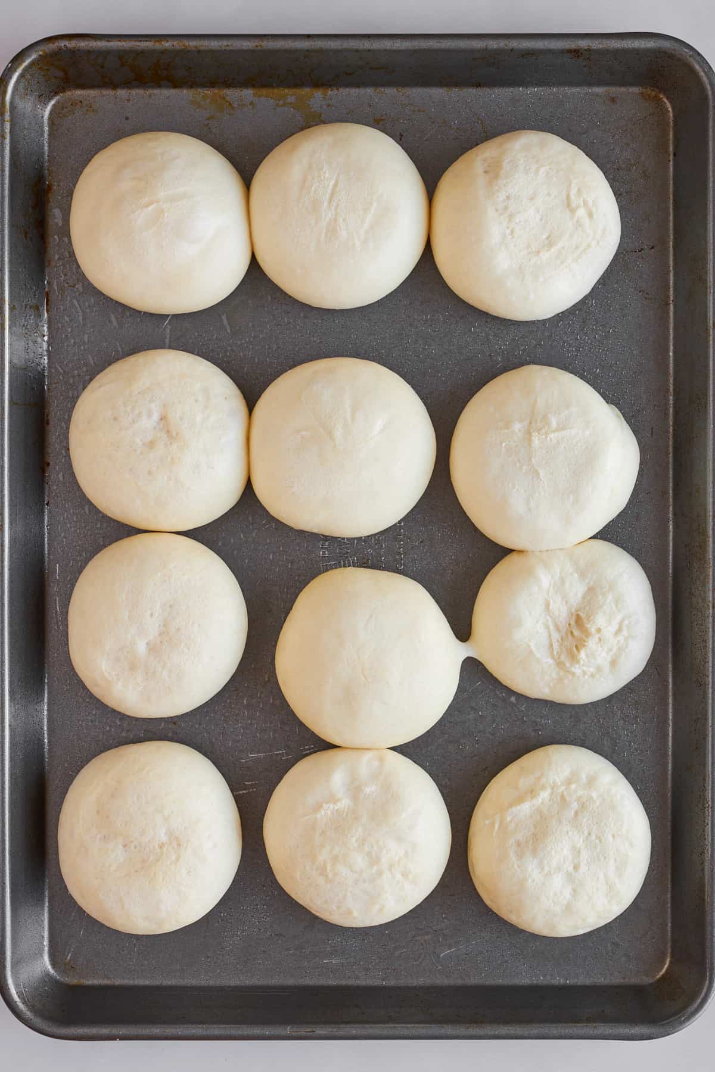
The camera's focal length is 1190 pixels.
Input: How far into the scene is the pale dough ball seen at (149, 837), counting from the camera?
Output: 518 millimetres
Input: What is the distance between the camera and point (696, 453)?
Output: 533 millimetres
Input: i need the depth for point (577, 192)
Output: 516 millimetres
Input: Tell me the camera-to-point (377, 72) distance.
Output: 528 millimetres
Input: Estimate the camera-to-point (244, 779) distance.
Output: 543 millimetres
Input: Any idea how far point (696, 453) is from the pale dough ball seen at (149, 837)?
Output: 296 millimetres
